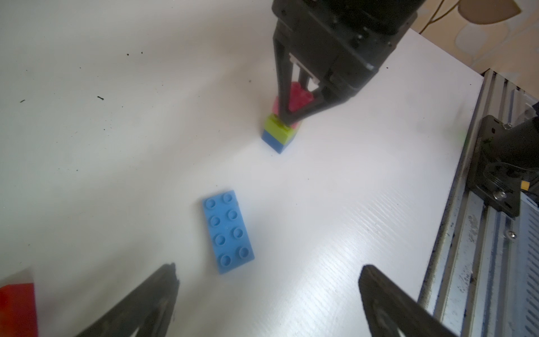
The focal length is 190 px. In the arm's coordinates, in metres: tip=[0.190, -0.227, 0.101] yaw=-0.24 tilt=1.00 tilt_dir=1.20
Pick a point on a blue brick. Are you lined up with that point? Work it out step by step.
Blue brick: pixel (229, 238)
Spot straight below the gripper: (249, 277)
Error right in the picture ≈ -0.021 m
Error up in the picture ≈ 0.029 m
Picture right, in the arm's axes = (cos(yaw), sin(yaw)) = (cos(-0.24), sin(-0.24)) = (0.971, -0.238)
Picture up, in the arm's axes = (-sin(yaw), cos(yaw)) = (0.238, 0.971)
Move = error right × picture right + error up × picture up = -0.021 × (0.971, -0.238) + 0.029 × (0.238, 0.971) = (-0.013, 0.033) m
Target = tip + move = (0.190, -0.227) + (-0.013, 0.033) = (0.177, -0.194) m
Length of the move = √((-0.013)² + 0.033²) = 0.035 m
Lined up (within 0.02 m)? 0.035 ≥ 0.02, so no
